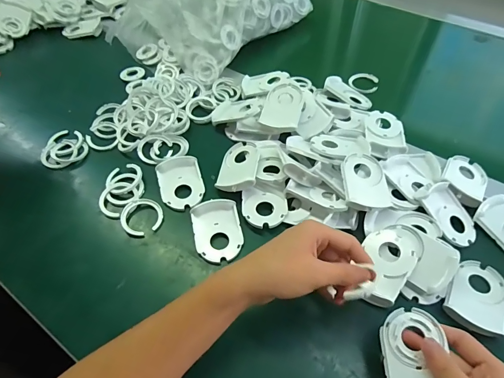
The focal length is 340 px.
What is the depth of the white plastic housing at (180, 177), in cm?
47.0
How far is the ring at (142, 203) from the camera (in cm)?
44.0
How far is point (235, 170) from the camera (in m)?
0.464
